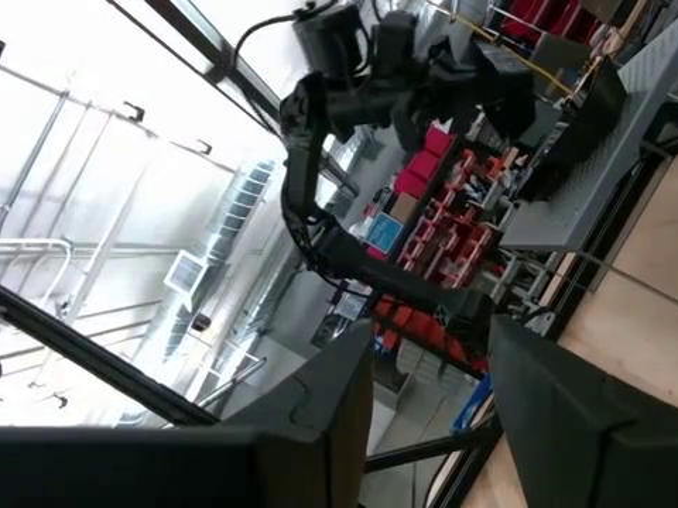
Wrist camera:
From where the picture was taken, the spot at <664, 79> is about 0.33 meters away.
From where the picture was taken, the spot at <465, 162> is about 2.17 meters away.
When the spot at <273, 321> and the spot at <575, 392> are compared by distance to the camera, the closer is the spot at <575, 392>.
The range from the camera to the spot at <469, 234> is 2.21 meters.
The estimated depth of the spot at <156, 109> from the camera is 2.83 meters.
